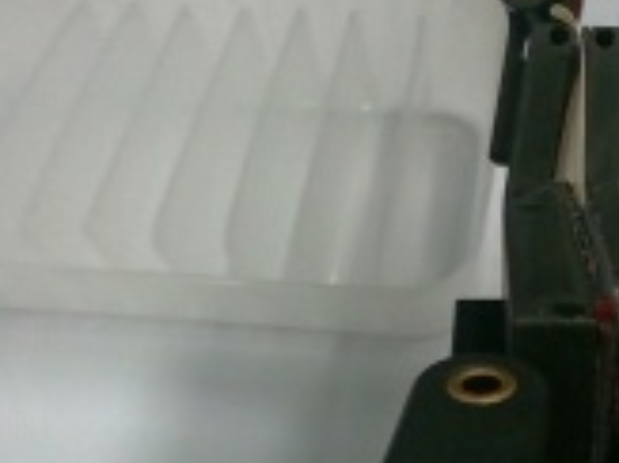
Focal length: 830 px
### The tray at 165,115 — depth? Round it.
Its depth is about 15 inches.

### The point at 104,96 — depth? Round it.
Its depth is about 14 inches.

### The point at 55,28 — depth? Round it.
Its depth is about 16 inches.

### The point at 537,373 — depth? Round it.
Its depth is about 3 inches.

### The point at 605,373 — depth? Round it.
Its depth is about 3 inches.

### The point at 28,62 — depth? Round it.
Its depth is about 16 inches.

